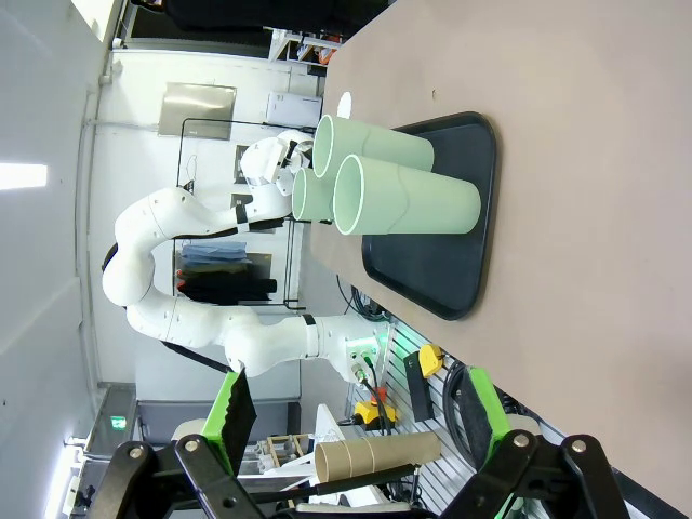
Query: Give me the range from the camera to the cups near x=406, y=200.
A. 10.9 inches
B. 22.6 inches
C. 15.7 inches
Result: C
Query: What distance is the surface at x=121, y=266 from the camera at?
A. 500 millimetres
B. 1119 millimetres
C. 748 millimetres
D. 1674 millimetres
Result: C
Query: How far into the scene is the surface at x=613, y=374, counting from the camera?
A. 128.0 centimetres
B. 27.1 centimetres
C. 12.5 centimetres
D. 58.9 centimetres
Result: B
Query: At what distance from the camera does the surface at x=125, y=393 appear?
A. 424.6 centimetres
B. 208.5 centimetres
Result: A
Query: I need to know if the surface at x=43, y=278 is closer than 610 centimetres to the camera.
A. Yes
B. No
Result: A
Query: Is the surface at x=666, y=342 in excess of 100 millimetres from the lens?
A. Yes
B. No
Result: A
